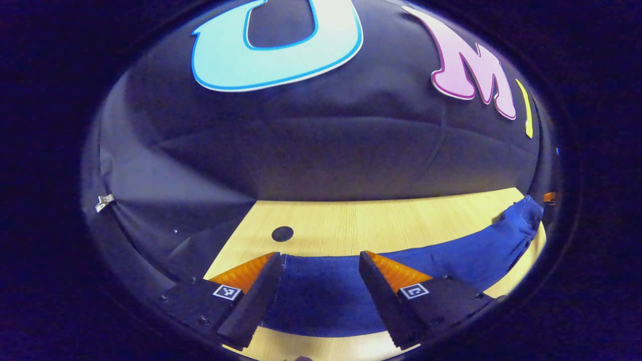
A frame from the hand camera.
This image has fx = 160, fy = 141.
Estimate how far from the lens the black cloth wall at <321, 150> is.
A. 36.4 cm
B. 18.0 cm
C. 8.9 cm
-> A
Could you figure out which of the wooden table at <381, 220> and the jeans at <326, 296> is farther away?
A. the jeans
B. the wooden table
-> B
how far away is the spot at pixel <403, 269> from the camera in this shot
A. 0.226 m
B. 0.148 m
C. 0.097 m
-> C
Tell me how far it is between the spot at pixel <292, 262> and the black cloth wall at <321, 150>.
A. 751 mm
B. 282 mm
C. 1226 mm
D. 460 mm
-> B
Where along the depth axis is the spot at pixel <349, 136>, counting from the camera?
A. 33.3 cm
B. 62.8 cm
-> A
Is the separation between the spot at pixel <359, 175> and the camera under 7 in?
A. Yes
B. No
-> B
